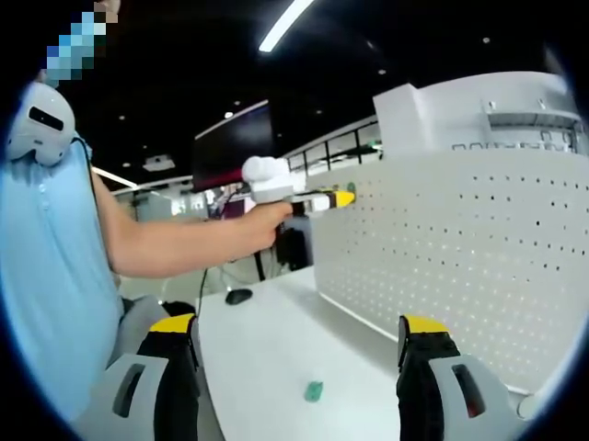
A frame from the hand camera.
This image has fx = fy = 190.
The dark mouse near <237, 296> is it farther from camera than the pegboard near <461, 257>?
yes
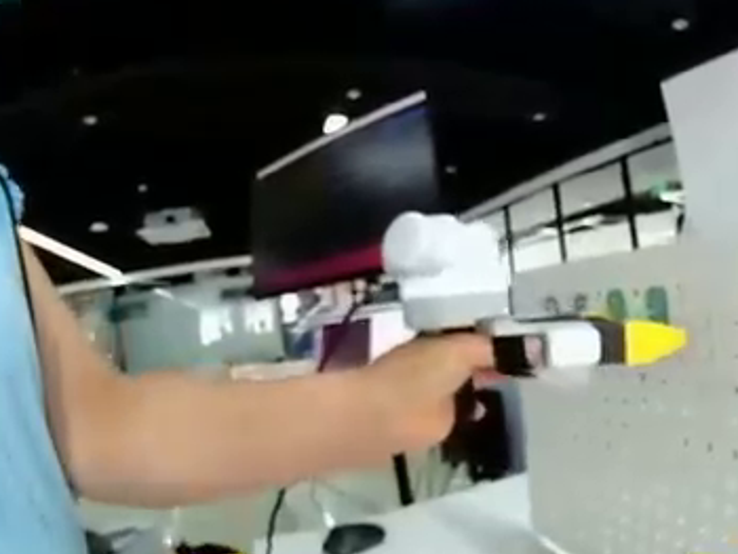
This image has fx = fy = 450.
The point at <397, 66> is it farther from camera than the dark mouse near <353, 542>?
yes
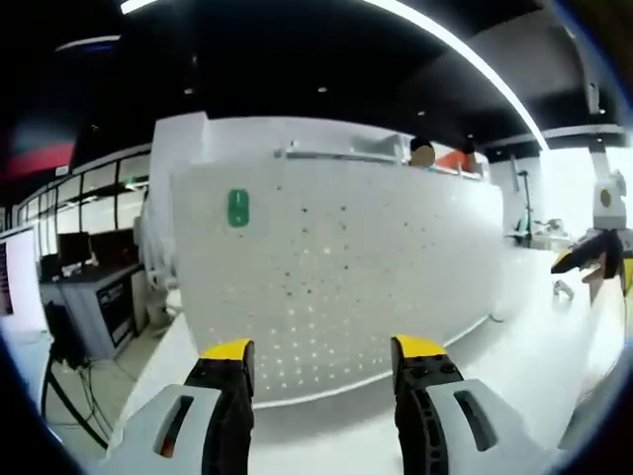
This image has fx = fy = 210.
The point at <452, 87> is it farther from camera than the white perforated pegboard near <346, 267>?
yes
